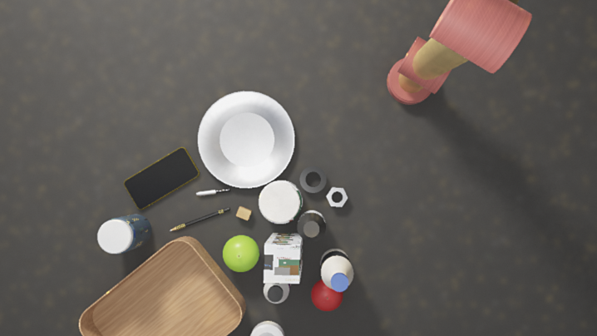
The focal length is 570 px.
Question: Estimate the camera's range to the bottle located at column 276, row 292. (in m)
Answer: Its depth is about 1.09 meters.

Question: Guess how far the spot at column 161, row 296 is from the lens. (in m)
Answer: Maybe 1.21 meters.

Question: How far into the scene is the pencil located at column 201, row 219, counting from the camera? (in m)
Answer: 1.21 meters or so.

